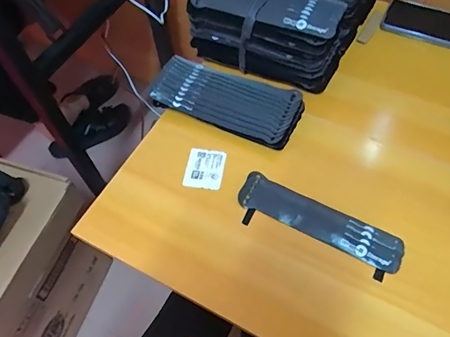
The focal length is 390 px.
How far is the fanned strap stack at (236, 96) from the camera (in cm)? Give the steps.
Opposite edges: (159, 71), (297, 123)
True size ≈ 20.8 cm
Size in the image = √((297 − 159)² + (123 − 71)²) = 147 px
Depth = focal length × true size / size in the image = 390 × 20.8 / 147 = 55.2 cm
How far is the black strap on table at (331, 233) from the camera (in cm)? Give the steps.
Opposite edges: (239, 192), (399, 268)
True size ≈ 21.2 cm
Size in the image = √((399 − 239)² + (268 − 192)²) = 177 px
Depth = focal length × true size / size in the image = 390 × 21.2 / 177 = 46.7 cm
